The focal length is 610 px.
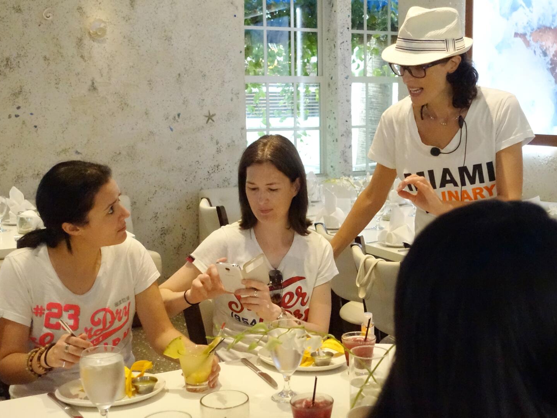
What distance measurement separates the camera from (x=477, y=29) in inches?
179

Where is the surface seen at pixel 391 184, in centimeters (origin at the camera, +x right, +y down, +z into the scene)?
(48, -11, 260)

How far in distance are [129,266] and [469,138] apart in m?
1.33

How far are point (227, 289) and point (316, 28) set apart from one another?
14.8 ft

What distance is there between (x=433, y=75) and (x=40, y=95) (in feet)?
11.4

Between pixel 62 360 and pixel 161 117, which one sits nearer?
pixel 62 360

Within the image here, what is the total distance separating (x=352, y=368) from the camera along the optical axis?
1397mm

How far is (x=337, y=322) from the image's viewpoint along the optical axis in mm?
2300

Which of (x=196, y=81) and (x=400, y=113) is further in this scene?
(x=196, y=81)

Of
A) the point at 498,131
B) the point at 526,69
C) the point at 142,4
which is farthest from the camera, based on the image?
the point at 142,4

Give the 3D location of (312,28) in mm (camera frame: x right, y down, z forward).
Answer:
(328, -1728, 5846)

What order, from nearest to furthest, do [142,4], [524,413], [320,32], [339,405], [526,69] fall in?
[524,413] → [339,405] → [526,69] → [142,4] → [320,32]

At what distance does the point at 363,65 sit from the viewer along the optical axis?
6134mm

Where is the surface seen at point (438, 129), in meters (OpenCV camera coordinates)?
(0.63, -0.31, 2.39)

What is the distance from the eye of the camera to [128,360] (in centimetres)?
200

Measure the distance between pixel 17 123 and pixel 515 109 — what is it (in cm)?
379

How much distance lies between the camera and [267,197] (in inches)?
86.3

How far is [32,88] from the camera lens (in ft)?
15.4

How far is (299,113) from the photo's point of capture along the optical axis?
19.6 ft

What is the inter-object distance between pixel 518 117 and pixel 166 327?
1468 millimetres

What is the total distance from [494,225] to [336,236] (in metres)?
1.87

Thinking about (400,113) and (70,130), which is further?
(70,130)

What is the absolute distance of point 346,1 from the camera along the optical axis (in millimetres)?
5731
